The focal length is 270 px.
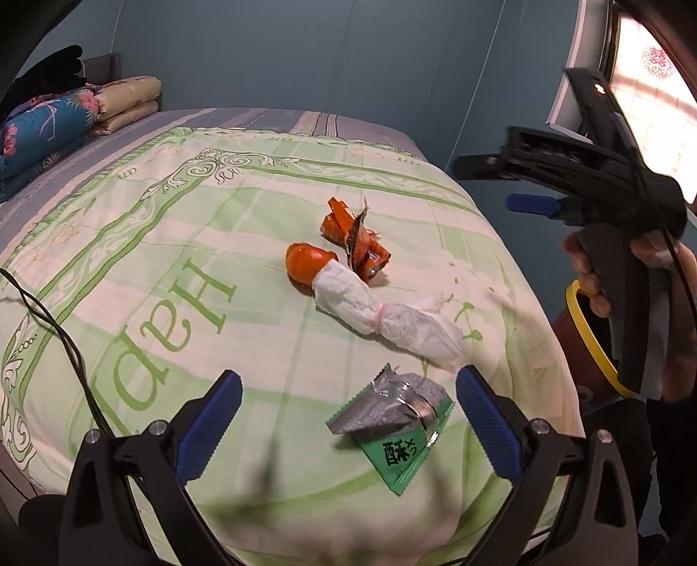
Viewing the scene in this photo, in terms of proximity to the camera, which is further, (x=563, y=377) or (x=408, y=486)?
(x=563, y=377)

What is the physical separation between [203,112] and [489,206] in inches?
65.79

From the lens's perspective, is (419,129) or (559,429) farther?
(419,129)

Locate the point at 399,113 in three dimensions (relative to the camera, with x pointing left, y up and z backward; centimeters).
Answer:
(-31.6, 113.1, -136.4)

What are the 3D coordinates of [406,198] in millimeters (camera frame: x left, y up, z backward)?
(-110, 185, -476)

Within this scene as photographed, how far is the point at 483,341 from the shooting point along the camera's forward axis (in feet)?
0.85

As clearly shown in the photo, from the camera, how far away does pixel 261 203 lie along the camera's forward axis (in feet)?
1.25

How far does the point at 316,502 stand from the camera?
0.13m

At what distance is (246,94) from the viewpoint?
1260 mm

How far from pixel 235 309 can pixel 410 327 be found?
0.524 feet

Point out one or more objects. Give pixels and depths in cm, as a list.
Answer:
- bed [174,244]: 28.3 cm
- green wrapper [392,429]: 14.7 cm

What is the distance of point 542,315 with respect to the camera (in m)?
0.32

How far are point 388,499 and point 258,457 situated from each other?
92mm

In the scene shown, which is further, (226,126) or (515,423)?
(226,126)

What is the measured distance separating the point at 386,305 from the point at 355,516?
172 millimetres

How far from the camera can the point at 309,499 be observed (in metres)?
0.13

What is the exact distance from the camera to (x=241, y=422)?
6.39 inches

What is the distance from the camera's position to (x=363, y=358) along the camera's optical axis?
0.725ft
